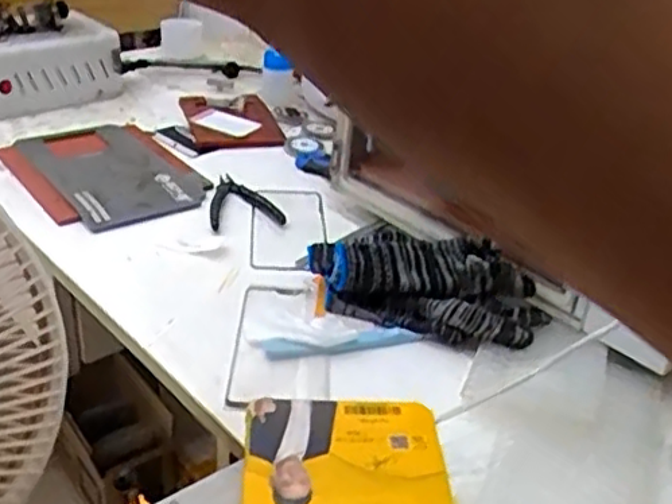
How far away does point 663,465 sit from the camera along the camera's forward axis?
1.684ft

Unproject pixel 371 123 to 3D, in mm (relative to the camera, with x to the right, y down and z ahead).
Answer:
(7, -26, 154)

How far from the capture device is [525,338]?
587 millimetres

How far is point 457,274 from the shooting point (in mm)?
626

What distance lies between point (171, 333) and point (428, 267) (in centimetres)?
21.6

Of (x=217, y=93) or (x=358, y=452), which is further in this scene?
(x=217, y=93)

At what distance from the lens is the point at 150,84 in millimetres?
1058

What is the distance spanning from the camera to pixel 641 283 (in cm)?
10.2

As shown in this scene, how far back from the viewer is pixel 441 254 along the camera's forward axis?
2.084ft

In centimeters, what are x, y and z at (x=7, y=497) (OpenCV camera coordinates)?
(-20.6, 15.4, 46.9)

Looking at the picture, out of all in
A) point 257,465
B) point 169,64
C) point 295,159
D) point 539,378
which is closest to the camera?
point 257,465

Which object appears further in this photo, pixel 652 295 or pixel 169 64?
pixel 169 64

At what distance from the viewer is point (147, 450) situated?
1266mm

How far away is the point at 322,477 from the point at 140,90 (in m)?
0.773

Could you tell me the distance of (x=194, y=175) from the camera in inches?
32.45

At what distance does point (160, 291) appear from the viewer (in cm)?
64.4

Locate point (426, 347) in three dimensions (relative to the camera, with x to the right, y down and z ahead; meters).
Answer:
(0.071, 0.075, 0.601)

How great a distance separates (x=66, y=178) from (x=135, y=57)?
1.365 feet

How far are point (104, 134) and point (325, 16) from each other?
31.37 inches

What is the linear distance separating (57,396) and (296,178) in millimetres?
445

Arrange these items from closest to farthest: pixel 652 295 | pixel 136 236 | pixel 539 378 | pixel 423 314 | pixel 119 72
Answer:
pixel 652 295
pixel 539 378
pixel 423 314
pixel 136 236
pixel 119 72

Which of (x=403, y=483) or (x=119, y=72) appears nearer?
(x=403, y=483)

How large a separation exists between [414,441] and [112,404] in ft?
3.349
